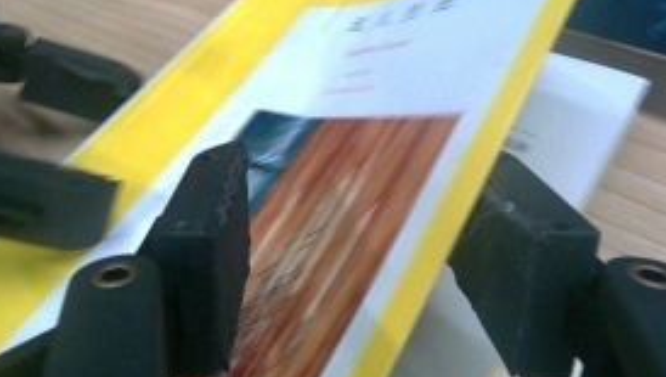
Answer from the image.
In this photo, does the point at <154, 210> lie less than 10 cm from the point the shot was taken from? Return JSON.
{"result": false}
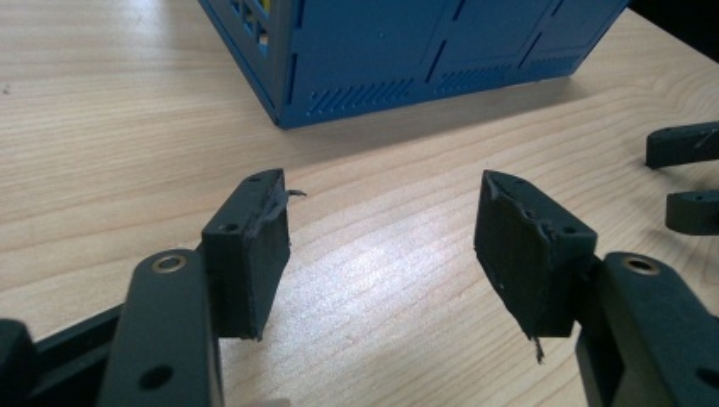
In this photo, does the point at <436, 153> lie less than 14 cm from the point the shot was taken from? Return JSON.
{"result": false}
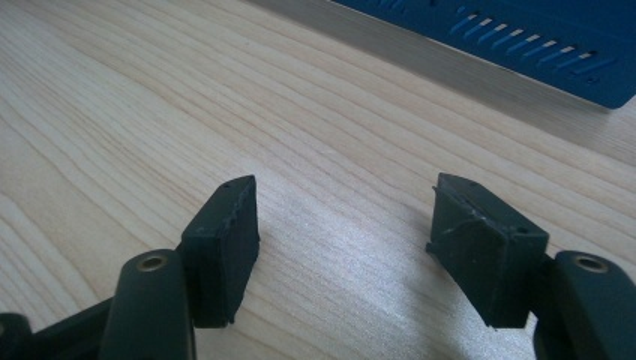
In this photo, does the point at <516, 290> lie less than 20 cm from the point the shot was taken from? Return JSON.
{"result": true}
